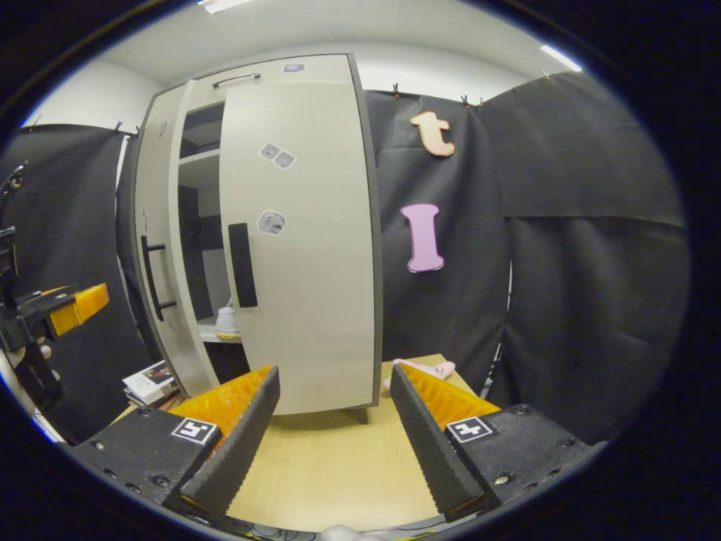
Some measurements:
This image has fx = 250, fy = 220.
Operator: The white shoe at [226, 323] from the surface at [401, 182], distance?
Robot: around 35.4 inches
Operator: The surface at [502, 209] from the surface at [287, 254], distance?
Robot: around 41.9 inches
Operator: The surface at [182, 179] from the surface at [337, 175], distance?
Robot: around 18.3 inches
Operator: The surface at [224, 277] from the surface at [473, 205], distance?
Robot: around 42.5 inches
Operator: Could you estimate how far the surface at [401, 182] is from the camera?
Robot: around 37.9 inches
Operator: Estimate how far from the lens the surface at [502, 209] is.
Robot: around 38.7 inches
Operator: If I'm looking through this camera, how far away is the white shoe at [226, 323]?
Robot: around 16.7 inches
